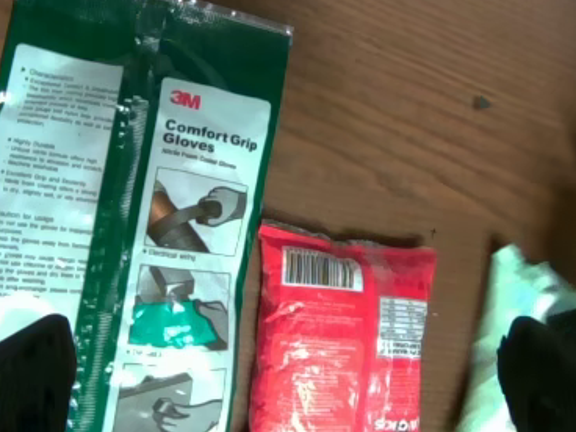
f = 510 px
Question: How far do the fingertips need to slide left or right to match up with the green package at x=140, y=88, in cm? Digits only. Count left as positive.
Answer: 7.2

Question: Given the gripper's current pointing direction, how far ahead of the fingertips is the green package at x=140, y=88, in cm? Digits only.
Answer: 17.4

